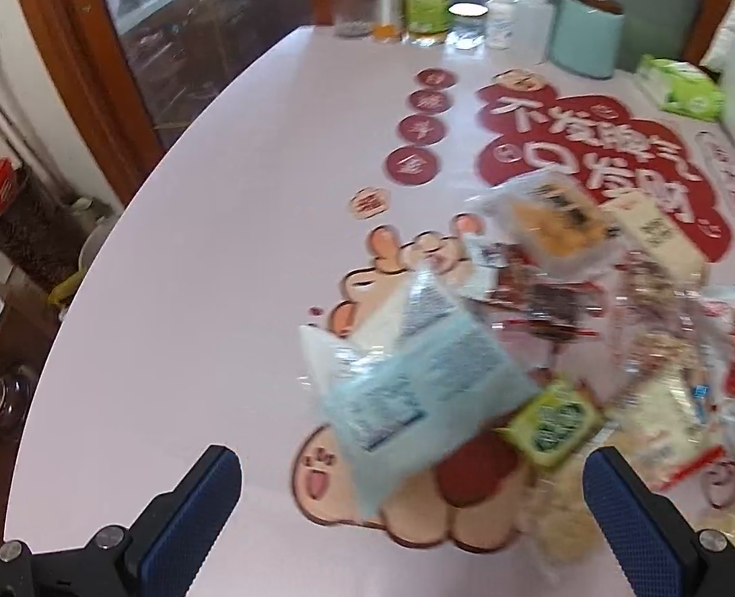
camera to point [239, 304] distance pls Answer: 33 cm, roughly.
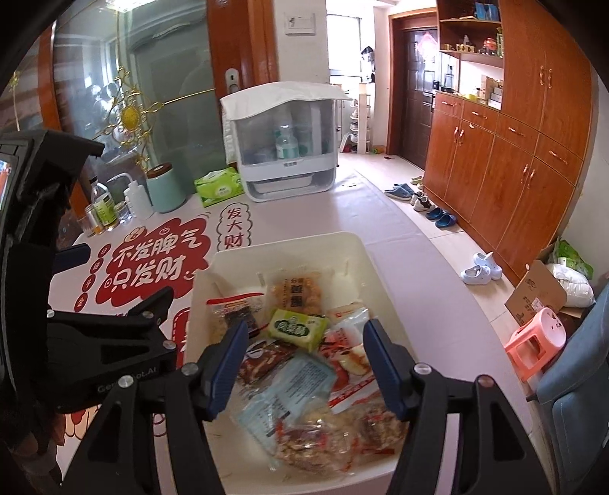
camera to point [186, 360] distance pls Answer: 21 cm, roughly.
